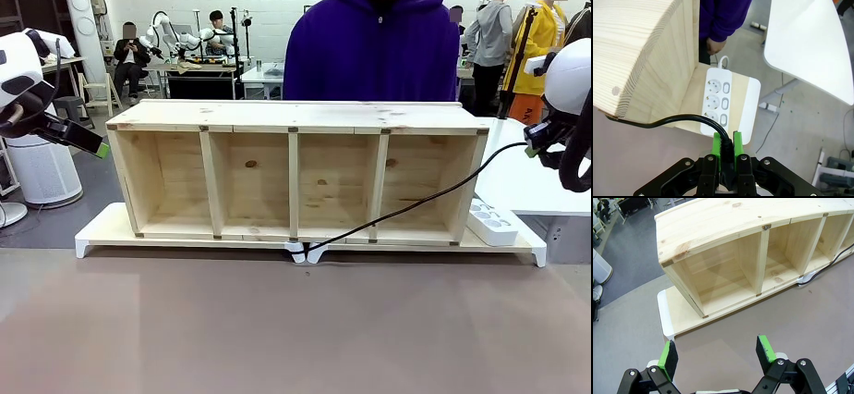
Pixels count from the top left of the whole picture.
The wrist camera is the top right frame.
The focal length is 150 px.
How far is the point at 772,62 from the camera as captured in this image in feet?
1.781

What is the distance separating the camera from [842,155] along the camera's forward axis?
1.504 meters

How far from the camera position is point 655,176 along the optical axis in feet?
1.251

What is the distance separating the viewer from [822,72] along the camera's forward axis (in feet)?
1.912

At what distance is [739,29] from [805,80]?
132.3 centimetres

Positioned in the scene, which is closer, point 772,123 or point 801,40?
point 801,40

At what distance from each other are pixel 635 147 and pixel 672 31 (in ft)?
1.269

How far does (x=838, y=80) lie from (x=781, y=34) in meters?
0.389

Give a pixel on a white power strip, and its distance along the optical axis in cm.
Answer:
[717, 102], 37.1 cm

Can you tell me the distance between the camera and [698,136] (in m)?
0.429

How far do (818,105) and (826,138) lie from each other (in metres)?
0.434

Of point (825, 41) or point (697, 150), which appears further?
point (825, 41)

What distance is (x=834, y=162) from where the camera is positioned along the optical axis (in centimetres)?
134.5

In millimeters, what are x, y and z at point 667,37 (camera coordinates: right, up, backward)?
(-66, 76, -156)

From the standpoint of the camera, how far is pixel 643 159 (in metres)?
0.386

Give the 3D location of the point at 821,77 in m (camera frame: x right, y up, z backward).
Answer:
(0.456, 0.109, -0.575)

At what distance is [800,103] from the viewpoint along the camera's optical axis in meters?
1.520

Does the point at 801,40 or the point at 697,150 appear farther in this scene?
the point at 801,40
